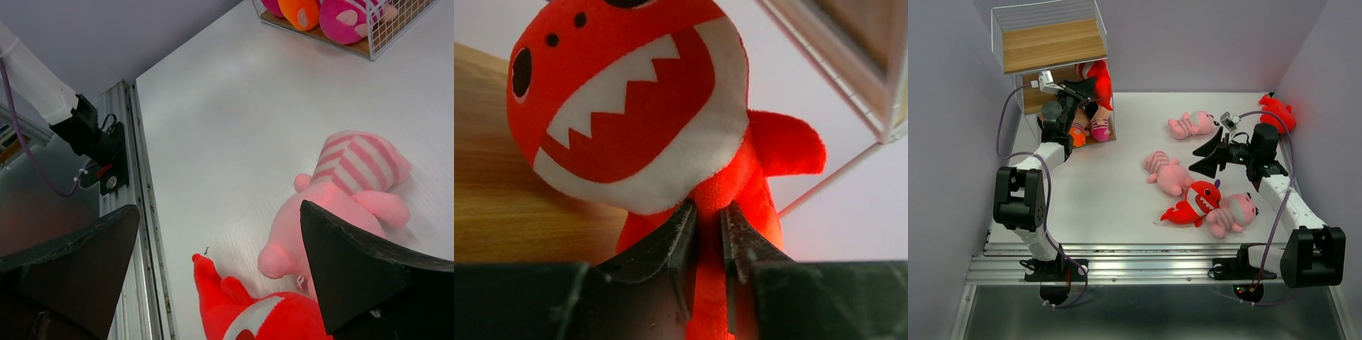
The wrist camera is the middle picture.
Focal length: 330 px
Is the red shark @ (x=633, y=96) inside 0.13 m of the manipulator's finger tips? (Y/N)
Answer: Y
